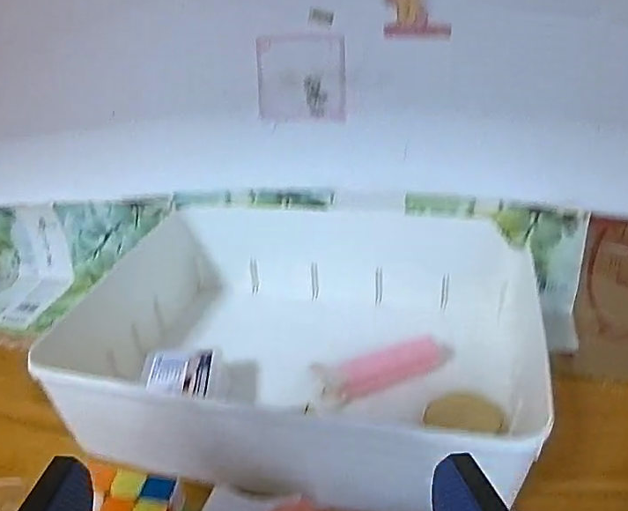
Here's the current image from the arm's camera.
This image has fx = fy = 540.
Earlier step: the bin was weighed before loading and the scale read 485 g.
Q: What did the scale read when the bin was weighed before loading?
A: It read 485 g.
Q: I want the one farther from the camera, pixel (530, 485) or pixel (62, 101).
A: pixel (62, 101)
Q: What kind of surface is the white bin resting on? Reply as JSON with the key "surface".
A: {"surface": "wooden tabletop"}
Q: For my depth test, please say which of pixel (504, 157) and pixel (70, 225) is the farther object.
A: pixel (70, 225)
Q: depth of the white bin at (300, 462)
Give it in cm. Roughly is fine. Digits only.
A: 27
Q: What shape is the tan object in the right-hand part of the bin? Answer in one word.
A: Round
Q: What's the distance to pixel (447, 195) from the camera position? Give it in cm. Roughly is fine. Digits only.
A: 44
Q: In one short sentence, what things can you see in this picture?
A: There is a white bin holding a pink tube-like item, a small box and a round tan object, with a colourful puzzle cube in front of it.
